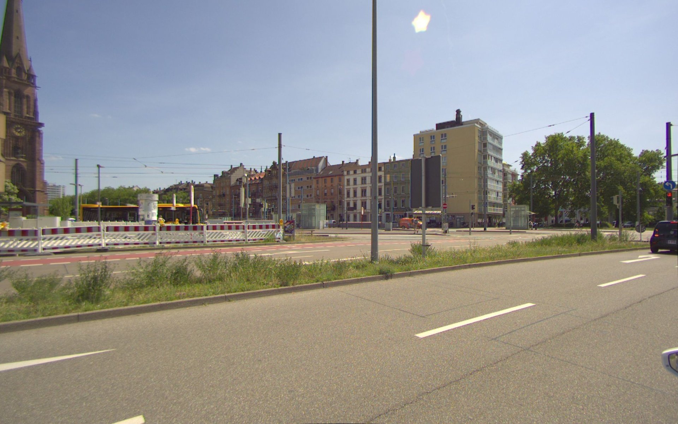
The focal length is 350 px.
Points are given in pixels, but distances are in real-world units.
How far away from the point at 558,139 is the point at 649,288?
263 feet

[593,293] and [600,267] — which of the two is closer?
[593,293]

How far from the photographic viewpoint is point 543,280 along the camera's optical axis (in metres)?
7.96

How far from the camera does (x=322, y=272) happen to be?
24.3 feet

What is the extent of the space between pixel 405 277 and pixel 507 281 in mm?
2233

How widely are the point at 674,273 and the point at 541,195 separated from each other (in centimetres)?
7955

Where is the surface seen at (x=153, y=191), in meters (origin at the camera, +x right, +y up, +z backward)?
(-11.68, 1.37, -21.62)

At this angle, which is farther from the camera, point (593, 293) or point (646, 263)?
point (646, 263)

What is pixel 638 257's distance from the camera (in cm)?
1281

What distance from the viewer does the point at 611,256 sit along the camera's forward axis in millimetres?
12684

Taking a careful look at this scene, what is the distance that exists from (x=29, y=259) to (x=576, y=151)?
83336 millimetres

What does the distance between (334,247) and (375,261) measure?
21.4 feet

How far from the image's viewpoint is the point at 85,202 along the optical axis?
1421 inches

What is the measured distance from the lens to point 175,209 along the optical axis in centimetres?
3907

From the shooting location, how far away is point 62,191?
65005 millimetres

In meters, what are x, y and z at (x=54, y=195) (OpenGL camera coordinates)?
(-52.81, 3.41, -64.04)

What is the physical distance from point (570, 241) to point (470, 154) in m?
66.9

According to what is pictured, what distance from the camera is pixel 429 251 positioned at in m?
12.6

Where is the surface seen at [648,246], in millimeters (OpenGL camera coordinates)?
(14294, -1436, -16196)

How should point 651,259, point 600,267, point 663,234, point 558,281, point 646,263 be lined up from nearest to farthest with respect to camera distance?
point 558,281, point 600,267, point 646,263, point 651,259, point 663,234

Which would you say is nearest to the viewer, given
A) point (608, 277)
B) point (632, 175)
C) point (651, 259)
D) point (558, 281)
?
point (558, 281)

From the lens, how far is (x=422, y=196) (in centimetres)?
1120

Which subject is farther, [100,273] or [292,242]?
[292,242]
